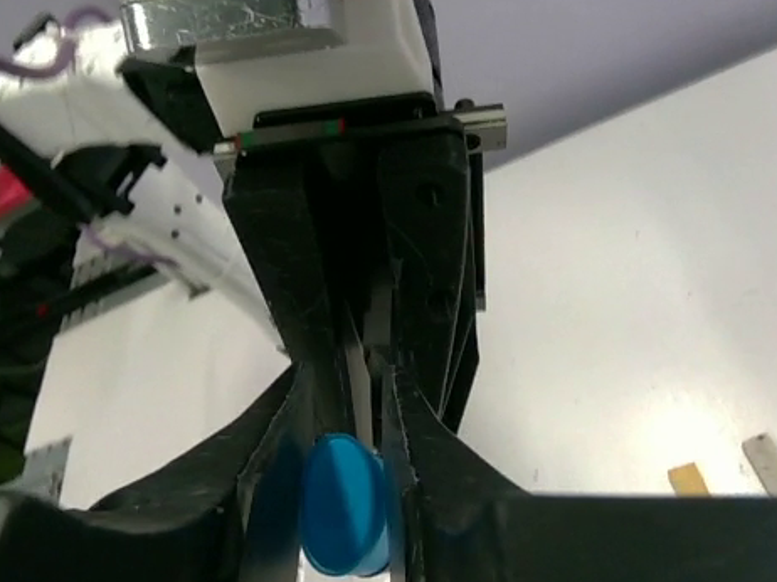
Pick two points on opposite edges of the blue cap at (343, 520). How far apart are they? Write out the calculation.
Physical size: about 2.5 cm
Endpoints: (343, 434), (343, 574)
Size in the image = 574 - 434 = 140 px
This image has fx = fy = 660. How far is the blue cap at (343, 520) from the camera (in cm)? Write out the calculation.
Distance = focal length * physical size / size in the image = 660 * 2.5 / 140 = 11.8 cm
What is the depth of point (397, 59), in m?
0.161
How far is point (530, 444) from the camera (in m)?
0.597
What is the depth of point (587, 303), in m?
0.650
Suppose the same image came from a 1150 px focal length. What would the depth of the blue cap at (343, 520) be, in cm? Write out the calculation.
Distance = focal length * physical size / size in the image = 1150 * 2.5 / 140 = 20.5 cm
